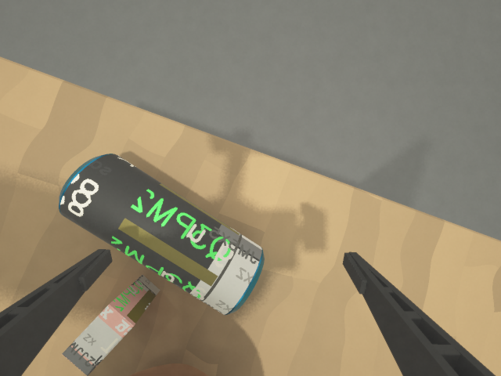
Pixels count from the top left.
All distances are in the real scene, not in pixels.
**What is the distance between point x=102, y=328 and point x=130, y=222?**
Around 6 cm

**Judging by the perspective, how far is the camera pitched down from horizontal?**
Around 83°

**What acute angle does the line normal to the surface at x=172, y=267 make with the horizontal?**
Around 65°

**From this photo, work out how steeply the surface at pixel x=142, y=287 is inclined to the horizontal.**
Around 90°

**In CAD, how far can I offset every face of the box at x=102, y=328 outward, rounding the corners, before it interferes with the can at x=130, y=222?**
Around 2 cm

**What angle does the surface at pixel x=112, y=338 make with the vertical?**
Around 90°

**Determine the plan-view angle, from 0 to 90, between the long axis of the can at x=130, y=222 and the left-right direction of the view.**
Around 33°

